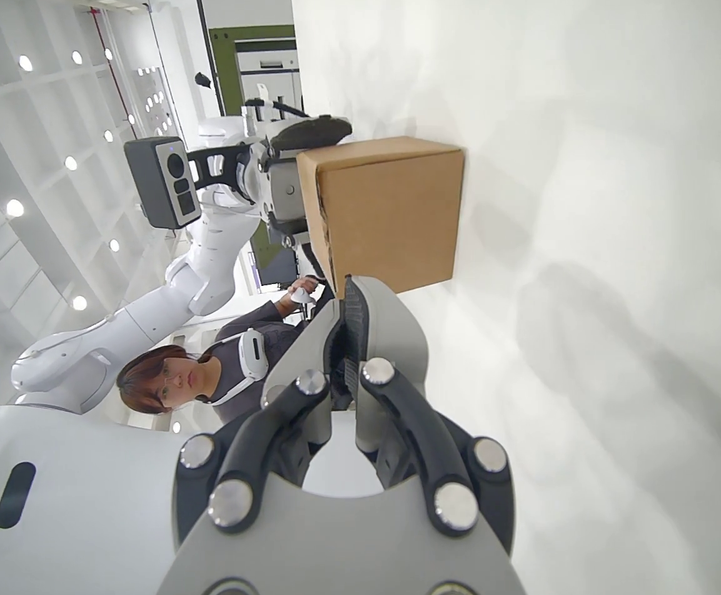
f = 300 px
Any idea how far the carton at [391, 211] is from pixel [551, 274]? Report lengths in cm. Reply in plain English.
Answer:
Somewhere around 8.6 centimeters.
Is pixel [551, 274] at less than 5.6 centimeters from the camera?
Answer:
No.
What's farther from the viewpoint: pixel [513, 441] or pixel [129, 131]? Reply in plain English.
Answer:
Pixel [129, 131], I'd say.
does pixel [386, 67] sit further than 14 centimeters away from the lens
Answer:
Yes.
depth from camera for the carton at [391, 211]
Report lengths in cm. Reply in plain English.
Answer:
16.6 centimeters or so.
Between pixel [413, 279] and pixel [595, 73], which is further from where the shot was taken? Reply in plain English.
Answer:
Looks like pixel [413, 279].
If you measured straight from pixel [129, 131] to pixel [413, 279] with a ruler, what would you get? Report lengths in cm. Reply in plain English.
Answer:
About 811.1 centimeters apart.
